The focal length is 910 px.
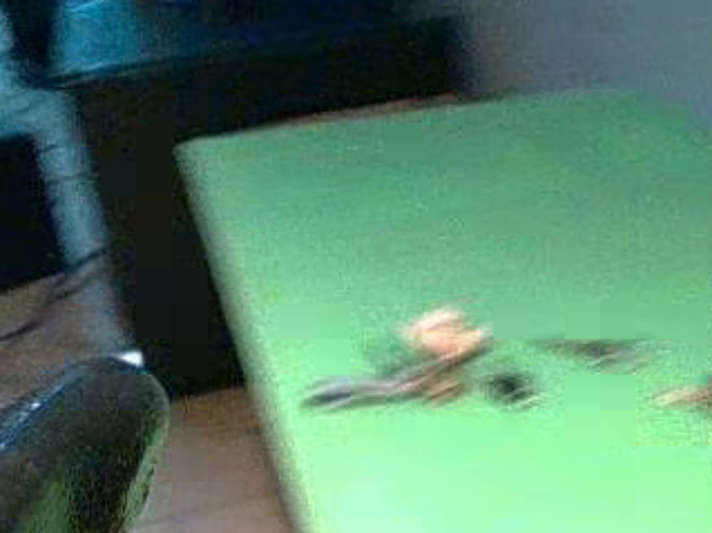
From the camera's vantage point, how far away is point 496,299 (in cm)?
58.6

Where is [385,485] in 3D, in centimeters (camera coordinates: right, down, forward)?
(1.4, 10.9, 44.8)

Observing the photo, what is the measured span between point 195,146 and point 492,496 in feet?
1.739

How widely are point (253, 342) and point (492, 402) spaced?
0.153 metres

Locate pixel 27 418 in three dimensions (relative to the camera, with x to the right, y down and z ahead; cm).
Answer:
(-3.0, 1.4, 8.2)

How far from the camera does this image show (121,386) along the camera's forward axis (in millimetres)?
95

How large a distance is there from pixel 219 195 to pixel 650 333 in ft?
1.267

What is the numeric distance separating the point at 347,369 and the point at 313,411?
40 millimetres

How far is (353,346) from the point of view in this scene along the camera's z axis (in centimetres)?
54.7

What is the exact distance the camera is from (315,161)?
0.830 m

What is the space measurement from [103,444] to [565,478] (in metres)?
0.391

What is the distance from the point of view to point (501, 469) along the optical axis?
45.3 centimetres

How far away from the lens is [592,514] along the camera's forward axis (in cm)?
42.3

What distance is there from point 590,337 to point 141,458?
0.476 meters

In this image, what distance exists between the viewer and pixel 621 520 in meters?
0.420

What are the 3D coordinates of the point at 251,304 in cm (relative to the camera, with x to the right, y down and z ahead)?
(-6.8, 2.5, 59.3)

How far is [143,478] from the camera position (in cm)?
9.8

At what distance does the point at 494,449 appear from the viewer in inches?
18.28
